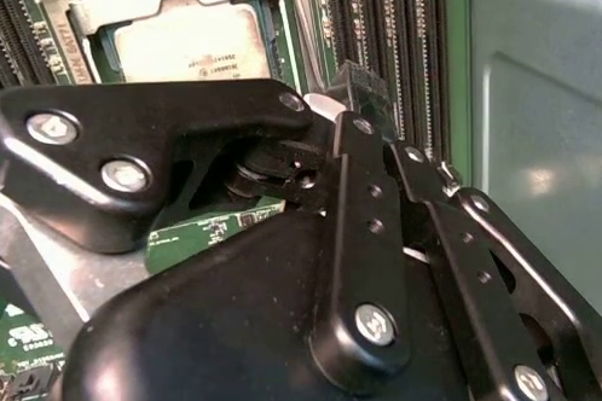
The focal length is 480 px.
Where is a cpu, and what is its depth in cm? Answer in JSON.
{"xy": [185, 40], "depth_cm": 14.4}
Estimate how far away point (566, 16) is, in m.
0.12
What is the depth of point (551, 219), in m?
0.15
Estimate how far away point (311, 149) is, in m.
0.12
